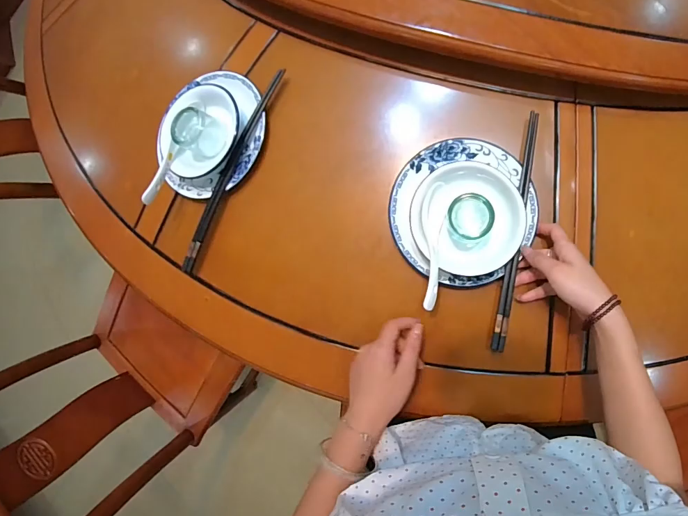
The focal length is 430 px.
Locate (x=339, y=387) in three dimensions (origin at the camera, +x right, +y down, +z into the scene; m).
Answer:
(-0.011, 0.161, 0.520)

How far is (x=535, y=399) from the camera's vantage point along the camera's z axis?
0.451 metres

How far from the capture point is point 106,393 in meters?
0.905

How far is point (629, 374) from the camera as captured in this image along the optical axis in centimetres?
31.7

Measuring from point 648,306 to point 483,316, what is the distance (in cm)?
21.1

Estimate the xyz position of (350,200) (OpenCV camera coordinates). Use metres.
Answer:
(0.006, -0.066, 0.493)

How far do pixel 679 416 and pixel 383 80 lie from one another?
0.947 m

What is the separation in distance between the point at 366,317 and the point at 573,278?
23.8 centimetres

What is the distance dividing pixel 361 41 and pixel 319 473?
0.470 m

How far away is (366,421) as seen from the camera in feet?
1.277

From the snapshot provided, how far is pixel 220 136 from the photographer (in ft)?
1.679

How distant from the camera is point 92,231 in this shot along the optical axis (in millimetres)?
616

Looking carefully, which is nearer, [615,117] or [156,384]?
[615,117]

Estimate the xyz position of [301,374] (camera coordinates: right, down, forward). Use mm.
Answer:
(-58, 143, 524)

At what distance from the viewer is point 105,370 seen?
958 mm

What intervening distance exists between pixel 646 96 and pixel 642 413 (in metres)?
0.367

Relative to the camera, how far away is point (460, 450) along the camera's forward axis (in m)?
0.381

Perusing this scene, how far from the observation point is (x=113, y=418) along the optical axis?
33.70 inches

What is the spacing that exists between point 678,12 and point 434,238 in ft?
1.369

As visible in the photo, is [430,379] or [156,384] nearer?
[430,379]
